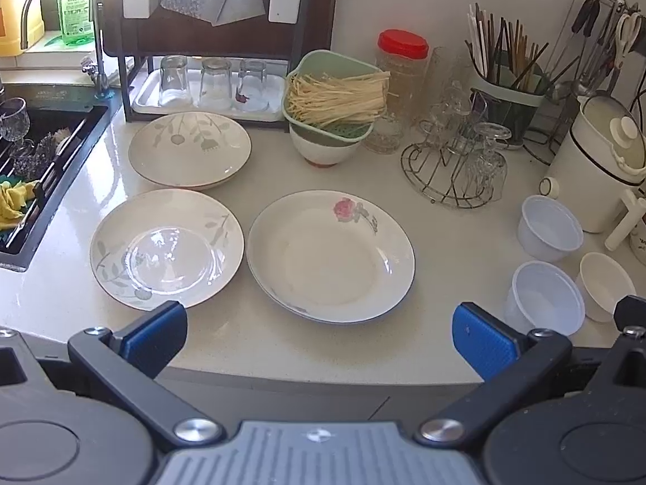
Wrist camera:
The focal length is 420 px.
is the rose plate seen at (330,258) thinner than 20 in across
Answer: yes
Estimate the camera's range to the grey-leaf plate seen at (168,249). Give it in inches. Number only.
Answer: 19.2
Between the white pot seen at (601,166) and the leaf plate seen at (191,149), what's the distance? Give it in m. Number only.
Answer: 0.664
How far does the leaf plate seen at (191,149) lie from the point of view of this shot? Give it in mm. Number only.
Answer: 631
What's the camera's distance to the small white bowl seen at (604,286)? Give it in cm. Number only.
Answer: 54.8
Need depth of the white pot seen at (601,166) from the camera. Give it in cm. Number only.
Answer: 56.7
